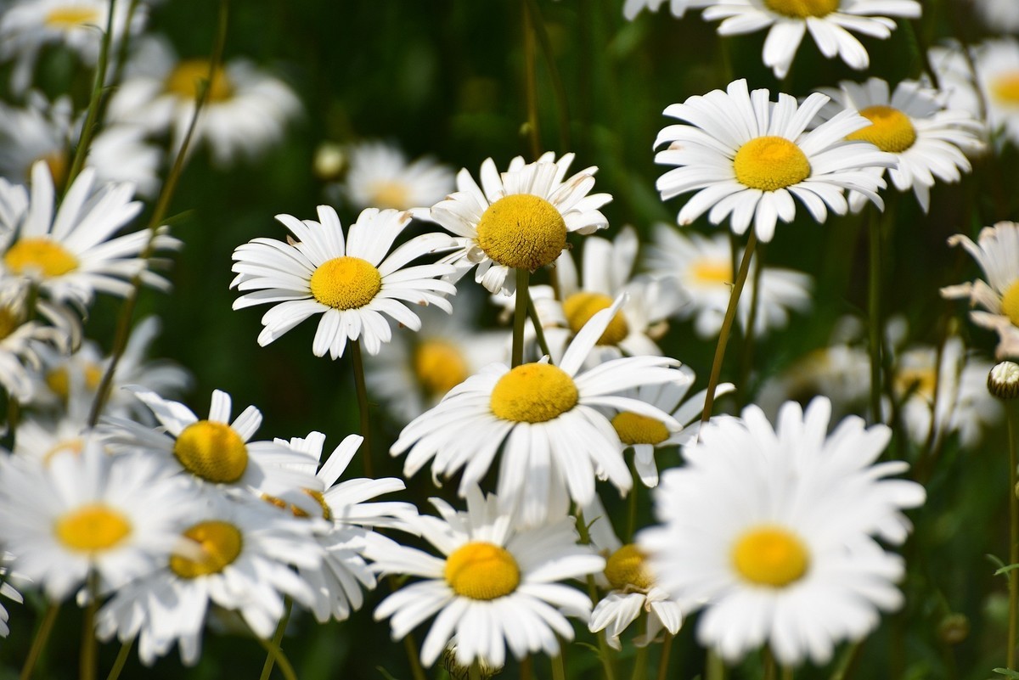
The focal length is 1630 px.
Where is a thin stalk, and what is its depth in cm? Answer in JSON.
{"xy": [729, 326], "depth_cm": 28.7}
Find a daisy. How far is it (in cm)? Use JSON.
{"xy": [538, 427], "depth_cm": 27.6}
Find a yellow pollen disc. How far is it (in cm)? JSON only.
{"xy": [521, 231], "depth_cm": 29.8}
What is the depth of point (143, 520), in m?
0.249
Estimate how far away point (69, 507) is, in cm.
25.1
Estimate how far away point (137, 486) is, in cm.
25.3
